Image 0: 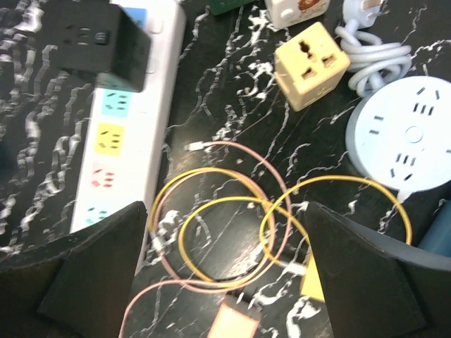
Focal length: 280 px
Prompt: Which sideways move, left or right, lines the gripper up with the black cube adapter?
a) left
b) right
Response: a) left

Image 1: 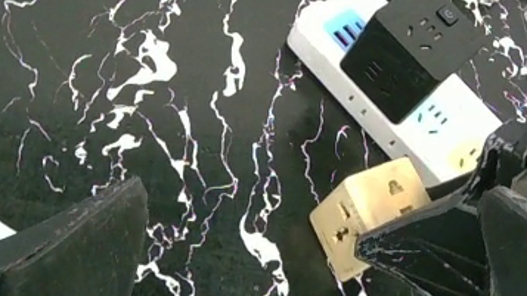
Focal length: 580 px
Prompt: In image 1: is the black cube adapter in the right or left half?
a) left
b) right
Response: b) right

